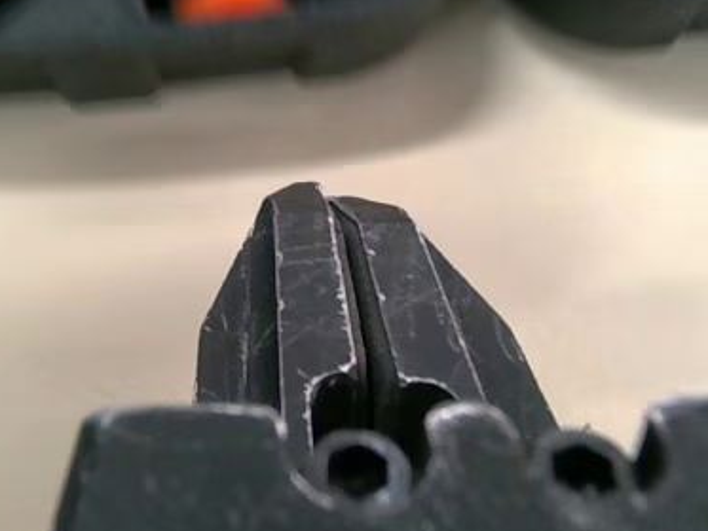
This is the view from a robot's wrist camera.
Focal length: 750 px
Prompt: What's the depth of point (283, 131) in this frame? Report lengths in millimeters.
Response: about 145 mm

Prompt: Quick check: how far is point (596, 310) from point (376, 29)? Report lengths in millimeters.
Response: about 64 mm

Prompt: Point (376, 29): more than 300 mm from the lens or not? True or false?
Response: false

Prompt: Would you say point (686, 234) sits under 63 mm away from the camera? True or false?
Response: false

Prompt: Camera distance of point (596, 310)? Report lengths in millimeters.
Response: about 140 mm

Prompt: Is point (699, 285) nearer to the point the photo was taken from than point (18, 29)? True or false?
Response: false

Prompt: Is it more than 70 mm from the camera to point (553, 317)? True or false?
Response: true

